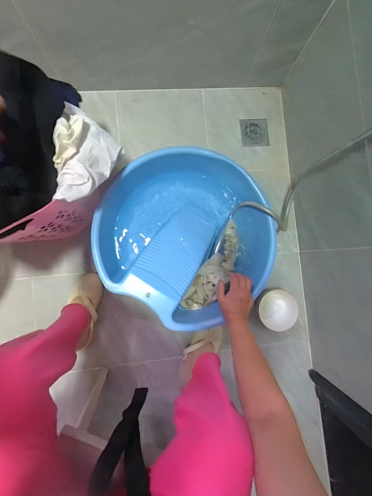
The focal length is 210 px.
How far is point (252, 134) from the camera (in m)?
0.760
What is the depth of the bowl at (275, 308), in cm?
69.6
